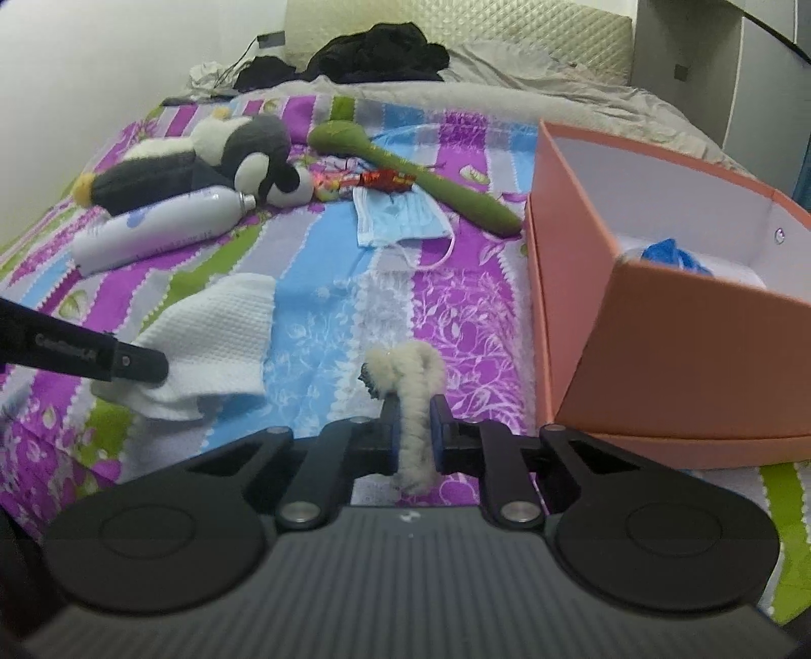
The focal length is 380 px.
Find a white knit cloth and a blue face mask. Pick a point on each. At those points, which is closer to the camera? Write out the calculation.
White knit cloth: at (212, 337), depth ≈ 21.0 cm
Blue face mask: at (401, 216), depth ≈ 39.5 cm
Compare the depths: 21.0 < 39.5
Answer: white knit cloth
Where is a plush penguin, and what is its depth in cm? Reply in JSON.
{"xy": [243, 154], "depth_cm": 42.0}
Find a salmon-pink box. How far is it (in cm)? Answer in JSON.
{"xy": [685, 369], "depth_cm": 12.4}
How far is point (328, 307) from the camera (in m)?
0.269
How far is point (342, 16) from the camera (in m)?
1.462
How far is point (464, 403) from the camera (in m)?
0.205
